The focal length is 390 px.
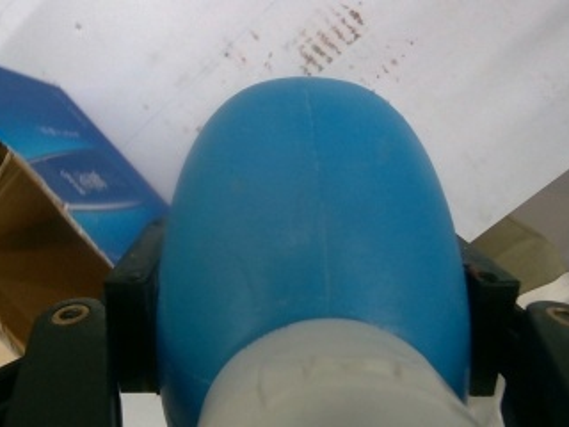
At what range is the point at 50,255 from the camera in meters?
0.33

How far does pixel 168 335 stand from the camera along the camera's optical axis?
7.2 cm

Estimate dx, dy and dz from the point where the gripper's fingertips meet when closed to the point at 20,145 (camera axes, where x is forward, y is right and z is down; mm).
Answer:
(117, -168, -51)

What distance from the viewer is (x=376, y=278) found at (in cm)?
6.9

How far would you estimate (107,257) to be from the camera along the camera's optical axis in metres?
0.23

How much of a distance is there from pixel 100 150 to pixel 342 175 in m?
0.32

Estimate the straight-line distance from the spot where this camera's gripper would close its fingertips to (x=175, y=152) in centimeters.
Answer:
29.8

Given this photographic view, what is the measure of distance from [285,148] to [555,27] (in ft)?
1.33

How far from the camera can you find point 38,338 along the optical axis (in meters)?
0.06

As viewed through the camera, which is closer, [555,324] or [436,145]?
[555,324]

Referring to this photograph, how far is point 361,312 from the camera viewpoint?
66mm

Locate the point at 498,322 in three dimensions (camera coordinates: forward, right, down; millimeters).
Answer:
(79, 42, 22)

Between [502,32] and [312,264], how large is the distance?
39.4 cm

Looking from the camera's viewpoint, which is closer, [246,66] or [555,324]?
[555,324]

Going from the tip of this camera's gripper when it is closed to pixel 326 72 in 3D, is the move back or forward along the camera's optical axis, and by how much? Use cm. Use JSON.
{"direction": "forward", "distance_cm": 25.6}

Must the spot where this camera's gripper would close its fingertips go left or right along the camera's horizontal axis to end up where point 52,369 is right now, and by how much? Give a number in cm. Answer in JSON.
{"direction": "left", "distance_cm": 3.5}

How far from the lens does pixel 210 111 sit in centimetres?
37.5

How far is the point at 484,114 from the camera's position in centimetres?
37.8

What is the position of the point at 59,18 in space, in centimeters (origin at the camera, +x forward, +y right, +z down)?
(36.2, -22.2, -19.2)

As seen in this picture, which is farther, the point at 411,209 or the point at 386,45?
the point at 386,45

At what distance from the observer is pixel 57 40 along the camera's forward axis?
36.5cm

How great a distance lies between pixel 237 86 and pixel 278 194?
32.3 cm

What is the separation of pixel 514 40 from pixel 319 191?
0.39 meters

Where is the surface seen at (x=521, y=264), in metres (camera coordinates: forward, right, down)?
(0.493, 0.289, 0.062)
